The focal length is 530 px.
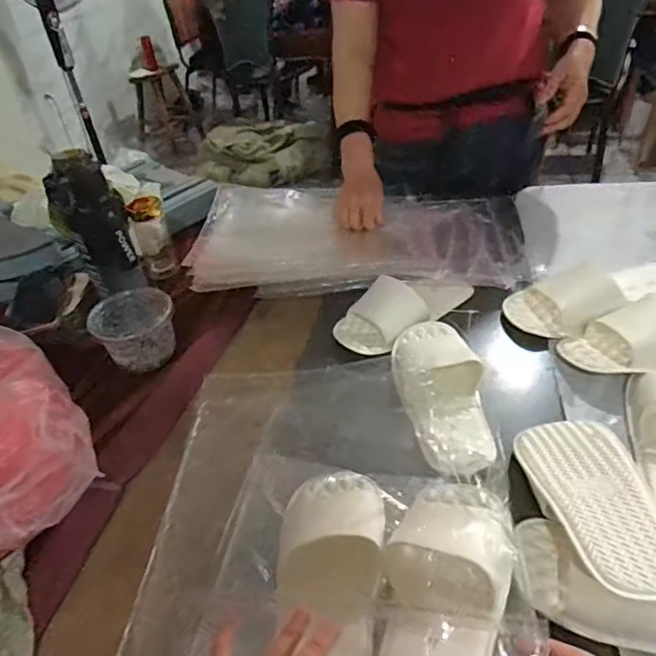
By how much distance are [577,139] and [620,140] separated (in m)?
0.343

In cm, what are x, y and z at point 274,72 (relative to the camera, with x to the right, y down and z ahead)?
(-26.6, -124.8, 263.1)

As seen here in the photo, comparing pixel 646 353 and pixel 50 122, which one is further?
pixel 50 122

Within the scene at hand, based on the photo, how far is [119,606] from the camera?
0.470 m

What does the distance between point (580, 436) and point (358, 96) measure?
2.278 feet

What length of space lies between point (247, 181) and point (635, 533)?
2.273m

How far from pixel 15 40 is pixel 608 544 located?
2.659 m

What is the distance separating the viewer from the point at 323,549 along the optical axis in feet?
1.518

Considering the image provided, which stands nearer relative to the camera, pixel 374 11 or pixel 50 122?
pixel 374 11

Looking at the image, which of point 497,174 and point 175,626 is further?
point 497,174

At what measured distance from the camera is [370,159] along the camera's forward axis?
92.3 cm

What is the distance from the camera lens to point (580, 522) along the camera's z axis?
43.9 centimetres

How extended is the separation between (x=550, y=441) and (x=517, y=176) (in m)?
0.634

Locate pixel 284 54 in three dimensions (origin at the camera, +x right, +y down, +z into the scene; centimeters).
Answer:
(-21.6, -133.0, 262.9)

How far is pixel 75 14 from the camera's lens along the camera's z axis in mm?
2214

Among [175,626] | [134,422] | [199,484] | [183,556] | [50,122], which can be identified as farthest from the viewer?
[50,122]

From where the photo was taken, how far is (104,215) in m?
0.700

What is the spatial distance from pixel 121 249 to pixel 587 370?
63.2 centimetres

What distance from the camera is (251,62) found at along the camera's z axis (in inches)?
99.21

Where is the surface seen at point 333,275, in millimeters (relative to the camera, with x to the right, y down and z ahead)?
(8, -77, 791)

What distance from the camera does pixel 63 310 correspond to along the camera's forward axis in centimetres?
74.0

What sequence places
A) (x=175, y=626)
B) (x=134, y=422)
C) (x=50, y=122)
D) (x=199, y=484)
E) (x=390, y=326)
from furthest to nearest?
(x=50, y=122)
(x=390, y=326)
(x=134, y=422)
(x=199, y=484)
(x=175, y=626)

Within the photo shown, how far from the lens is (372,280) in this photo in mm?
769
